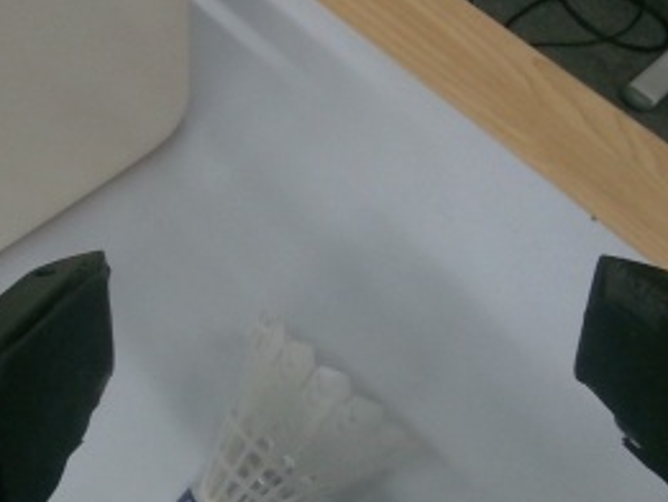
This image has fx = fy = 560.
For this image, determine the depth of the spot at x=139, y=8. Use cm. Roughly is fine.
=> 17 centimetres
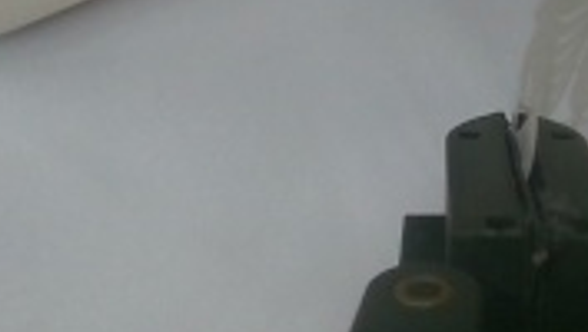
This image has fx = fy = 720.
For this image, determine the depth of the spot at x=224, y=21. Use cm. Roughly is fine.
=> 19 centimetres
